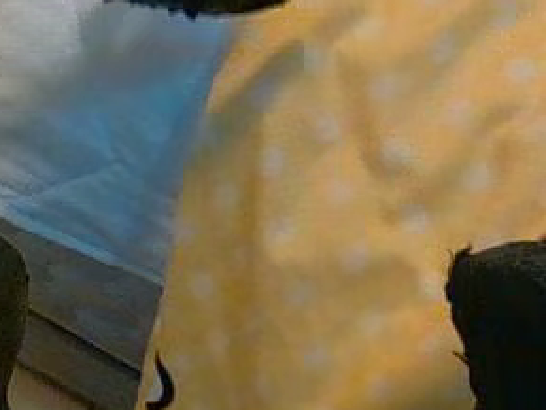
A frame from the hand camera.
Operator: Let me know the depth of the hanging blanket near column 431, row 127. Give it in millimeters. Just the number.
Robot: 302
Operator: How much further from the lens than point column 501, row 409 is point column 467, row 199 (millimeters)? Just the number.
Robot: 199
Operator: how far apart point column 161, row 327 and the hanging blanket near column 431, row 127
Give it in millimeters. Just the number.
Robot: 152
Operator: I want to know how far point column 176, row 119 is from the camera. Give it in millimeters. Just the number.
Robot: 342
Operator: So how far is point column 501, row 409 from point column 280, row 180 (millimeters)? Just the number.
Robot: 223
Operator: Distance of point column 193, row 67 from the lens (millimeters)? Just the number.
Robot: 338
